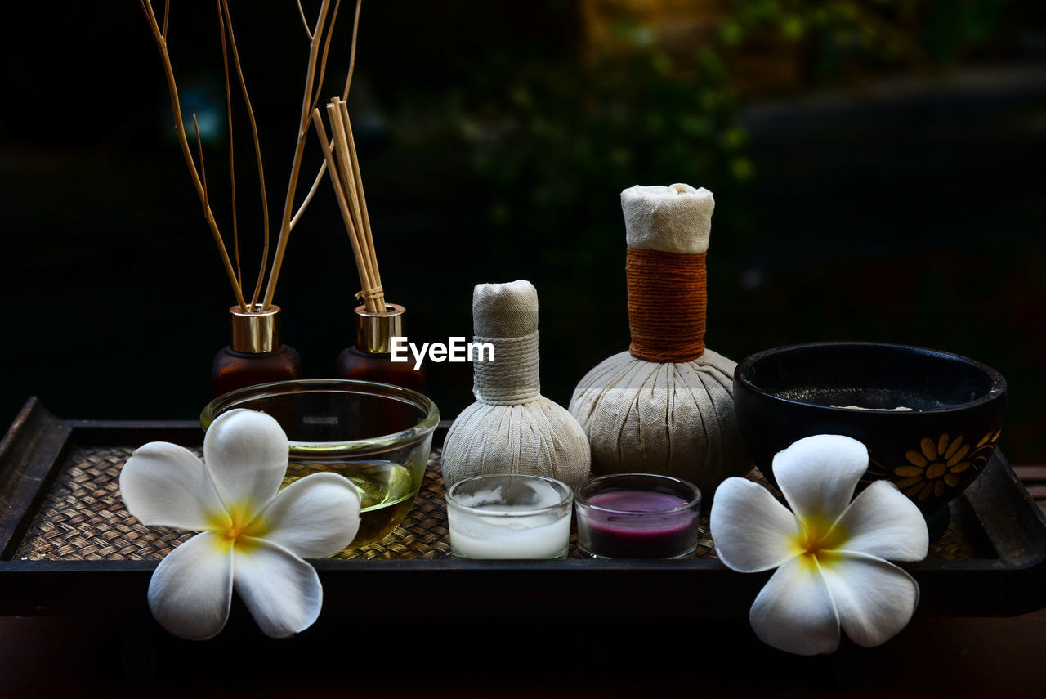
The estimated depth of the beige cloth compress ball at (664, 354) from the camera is 745 mm.
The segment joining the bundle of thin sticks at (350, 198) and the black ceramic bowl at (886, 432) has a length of 274 mm.
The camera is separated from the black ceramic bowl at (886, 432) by 656 mm.
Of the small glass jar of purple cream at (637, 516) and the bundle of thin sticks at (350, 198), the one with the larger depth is the bundle of thin sticks.
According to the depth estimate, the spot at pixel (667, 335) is 744 mm from the camera.
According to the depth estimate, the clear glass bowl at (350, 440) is 744 mm from the camera.
